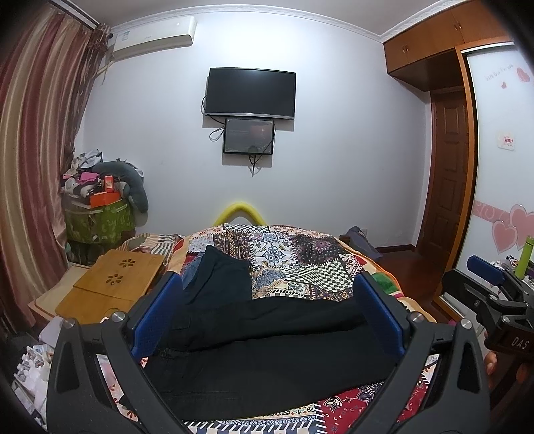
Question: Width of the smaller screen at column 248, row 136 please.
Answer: roughly 38.9 cm

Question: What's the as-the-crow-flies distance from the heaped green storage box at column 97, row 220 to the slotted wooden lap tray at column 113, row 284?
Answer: roughly 90.6 cm

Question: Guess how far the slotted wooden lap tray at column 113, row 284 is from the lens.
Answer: roughly 59.0 cm

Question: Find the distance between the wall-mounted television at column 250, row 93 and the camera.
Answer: roughly 144.1 cm

